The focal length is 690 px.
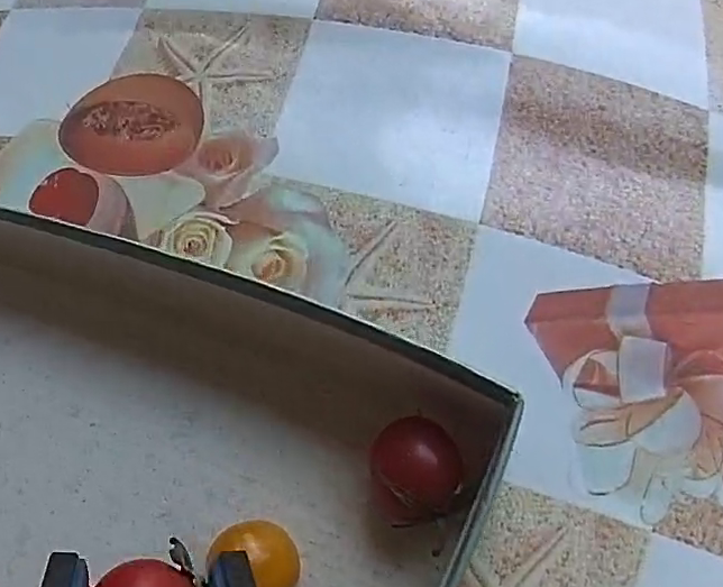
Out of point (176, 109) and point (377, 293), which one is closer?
point (377, 293)

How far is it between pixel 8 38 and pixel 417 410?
219 millimetres

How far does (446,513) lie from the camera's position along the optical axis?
0.155 metres

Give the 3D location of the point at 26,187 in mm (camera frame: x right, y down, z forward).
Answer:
(-111, -39, 214)

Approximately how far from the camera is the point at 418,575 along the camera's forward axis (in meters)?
0.158

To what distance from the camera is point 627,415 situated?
6.72 inches

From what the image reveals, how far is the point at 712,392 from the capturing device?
170 millimetres

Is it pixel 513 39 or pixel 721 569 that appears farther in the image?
pixel 513 39

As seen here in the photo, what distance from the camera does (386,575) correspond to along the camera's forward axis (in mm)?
159

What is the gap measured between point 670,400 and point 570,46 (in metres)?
0.113

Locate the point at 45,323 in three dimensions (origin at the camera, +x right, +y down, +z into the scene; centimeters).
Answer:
(-9.4, 0.8, 19.1)

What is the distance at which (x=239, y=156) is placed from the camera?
208mm

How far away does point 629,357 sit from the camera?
0.176 meters

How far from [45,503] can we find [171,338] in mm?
59

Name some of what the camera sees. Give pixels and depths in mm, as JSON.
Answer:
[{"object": "tray", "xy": [162, 310], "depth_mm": 184}]

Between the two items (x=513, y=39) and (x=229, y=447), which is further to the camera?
(x=513, y=39)

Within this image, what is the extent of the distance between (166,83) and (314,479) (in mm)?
141

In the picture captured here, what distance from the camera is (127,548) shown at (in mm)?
164
